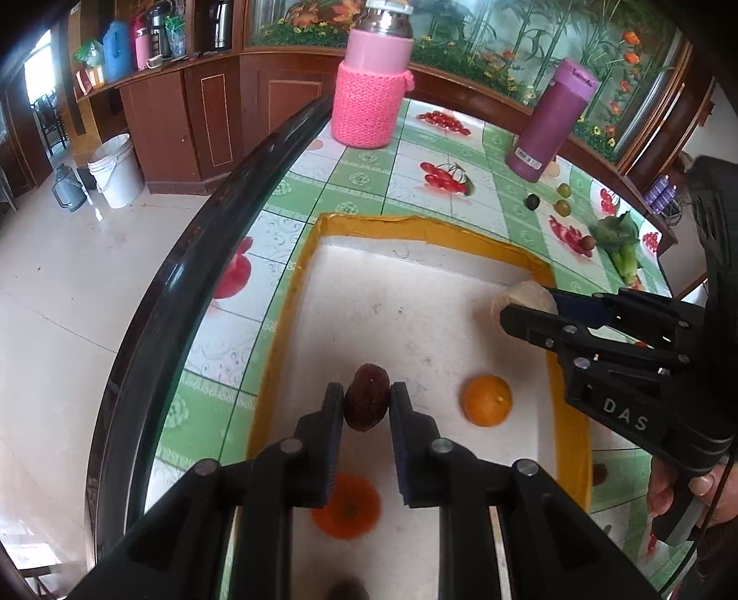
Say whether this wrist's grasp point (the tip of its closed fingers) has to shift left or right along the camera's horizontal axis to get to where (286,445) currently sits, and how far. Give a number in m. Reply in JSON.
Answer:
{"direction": "left", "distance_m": 0.023}

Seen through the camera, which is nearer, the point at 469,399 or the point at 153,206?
the point at 469,399

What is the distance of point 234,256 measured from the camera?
0.19 metres

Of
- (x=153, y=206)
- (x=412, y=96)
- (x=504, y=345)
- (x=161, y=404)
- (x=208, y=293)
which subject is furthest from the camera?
(x=153, y=206)

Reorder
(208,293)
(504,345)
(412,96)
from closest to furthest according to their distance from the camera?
(208,293)
(504,345)
(412,96)

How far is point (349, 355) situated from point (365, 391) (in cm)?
6.1

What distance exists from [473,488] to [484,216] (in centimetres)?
28.0

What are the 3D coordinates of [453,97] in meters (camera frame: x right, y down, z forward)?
(0.339, -0.844, 0.803)

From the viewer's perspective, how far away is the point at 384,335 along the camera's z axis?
0.18m

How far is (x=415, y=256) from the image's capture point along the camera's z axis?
206 mm

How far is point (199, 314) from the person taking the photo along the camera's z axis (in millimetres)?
166

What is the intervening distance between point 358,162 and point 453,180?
112 mm

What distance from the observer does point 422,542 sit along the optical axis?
126 millimetres

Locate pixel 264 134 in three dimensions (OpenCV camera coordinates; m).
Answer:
(-0.461, -0.844, 1.043)

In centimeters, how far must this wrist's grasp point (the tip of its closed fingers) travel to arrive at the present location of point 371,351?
4.9

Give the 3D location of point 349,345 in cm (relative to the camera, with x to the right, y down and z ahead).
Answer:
(-0.9, 1.7, 17.6)

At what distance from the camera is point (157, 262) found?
3.237ft

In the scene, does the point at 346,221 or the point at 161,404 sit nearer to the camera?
the point at 161,404

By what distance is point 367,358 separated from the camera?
0.17 m

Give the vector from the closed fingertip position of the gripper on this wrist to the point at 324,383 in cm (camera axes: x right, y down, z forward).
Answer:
(-2.3, 0.3, 3.1)

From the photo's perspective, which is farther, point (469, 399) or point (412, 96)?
point (412, 96)

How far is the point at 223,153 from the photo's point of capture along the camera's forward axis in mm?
1059

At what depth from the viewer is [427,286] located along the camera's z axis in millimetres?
208

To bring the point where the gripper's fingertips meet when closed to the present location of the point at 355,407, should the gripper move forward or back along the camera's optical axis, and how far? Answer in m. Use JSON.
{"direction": "back", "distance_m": 0.019}

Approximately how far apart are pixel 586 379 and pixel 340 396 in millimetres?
96

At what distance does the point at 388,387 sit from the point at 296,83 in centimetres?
122.6

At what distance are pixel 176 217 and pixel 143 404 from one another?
1.38 meters
